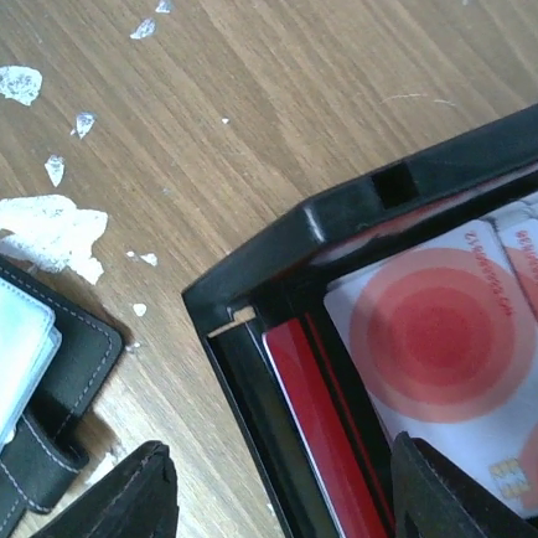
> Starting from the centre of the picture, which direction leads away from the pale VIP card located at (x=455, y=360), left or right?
Left
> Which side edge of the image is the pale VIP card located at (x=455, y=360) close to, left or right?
Right
